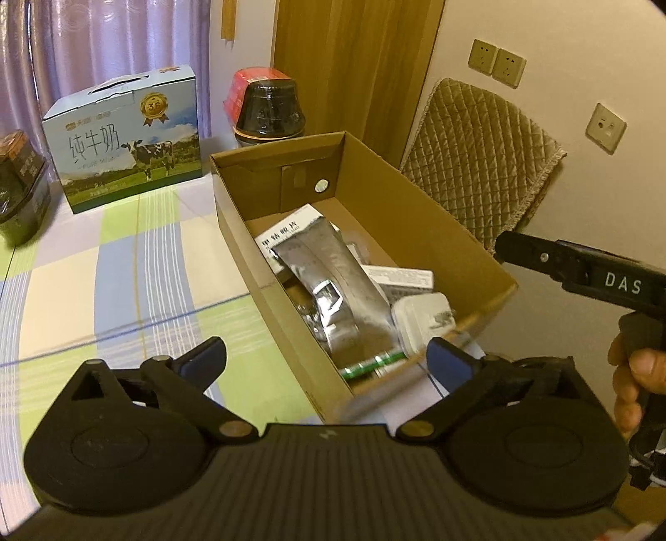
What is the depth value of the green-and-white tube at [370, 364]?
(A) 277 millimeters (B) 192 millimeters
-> A
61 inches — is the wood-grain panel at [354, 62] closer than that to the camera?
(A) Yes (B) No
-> A
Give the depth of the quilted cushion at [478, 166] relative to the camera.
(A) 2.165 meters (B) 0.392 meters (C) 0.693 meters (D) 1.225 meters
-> C
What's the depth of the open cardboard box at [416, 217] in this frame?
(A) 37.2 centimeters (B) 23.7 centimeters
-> A
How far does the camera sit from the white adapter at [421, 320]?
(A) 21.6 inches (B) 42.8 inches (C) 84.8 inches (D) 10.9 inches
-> D
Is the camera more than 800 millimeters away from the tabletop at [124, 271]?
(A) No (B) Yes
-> A
